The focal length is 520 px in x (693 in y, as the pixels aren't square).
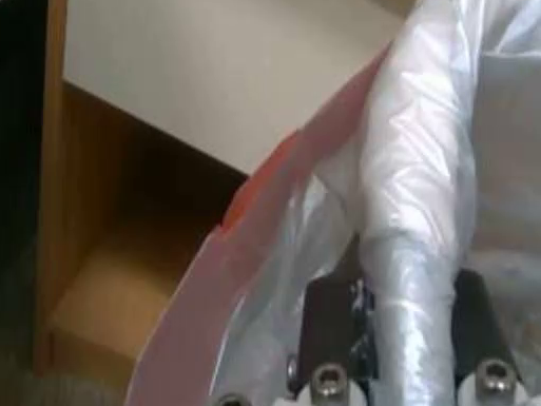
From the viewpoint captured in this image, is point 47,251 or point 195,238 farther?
point 195,238

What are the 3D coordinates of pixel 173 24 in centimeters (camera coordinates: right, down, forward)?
(-6.5, -9.1, 36.8)

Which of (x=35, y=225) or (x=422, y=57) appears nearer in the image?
(x=422, y=57)

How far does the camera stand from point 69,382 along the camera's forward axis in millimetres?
583

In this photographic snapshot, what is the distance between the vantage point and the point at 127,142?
0.612 m

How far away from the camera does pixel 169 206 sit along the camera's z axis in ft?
2.234

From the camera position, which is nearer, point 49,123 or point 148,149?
point 49,123

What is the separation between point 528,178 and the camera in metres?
0.168

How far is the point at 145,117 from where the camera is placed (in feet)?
1.330

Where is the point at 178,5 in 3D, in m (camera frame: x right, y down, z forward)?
(-0.060, -0.099, 0.361)

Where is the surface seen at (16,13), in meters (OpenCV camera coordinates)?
(-0.246, -0.140, 0.546)

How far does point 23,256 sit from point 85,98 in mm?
250

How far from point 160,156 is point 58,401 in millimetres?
269

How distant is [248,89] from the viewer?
376mm

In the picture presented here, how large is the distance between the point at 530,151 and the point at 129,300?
1.615 ft

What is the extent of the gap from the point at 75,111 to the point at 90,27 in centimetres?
8.6

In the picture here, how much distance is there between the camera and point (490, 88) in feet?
0.499

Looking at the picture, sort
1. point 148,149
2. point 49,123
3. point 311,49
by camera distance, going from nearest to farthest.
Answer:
point 311,49 → point 49,123 → point 148,149

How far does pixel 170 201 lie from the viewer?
2.253 feet

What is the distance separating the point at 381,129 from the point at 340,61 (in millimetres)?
233

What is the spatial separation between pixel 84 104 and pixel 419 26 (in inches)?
15.18

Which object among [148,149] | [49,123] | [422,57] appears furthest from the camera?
[148,149]

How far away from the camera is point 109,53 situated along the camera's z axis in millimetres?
388
